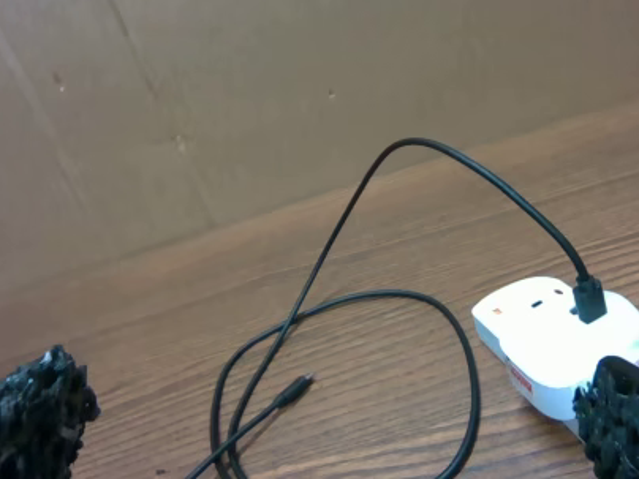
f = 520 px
remaining stroke from the jaw tips to the white adapter @ x=549, y=346 (cm) = 13.4
the white adapter @ x=549, y=346 side relative to gripper (left/right) = right
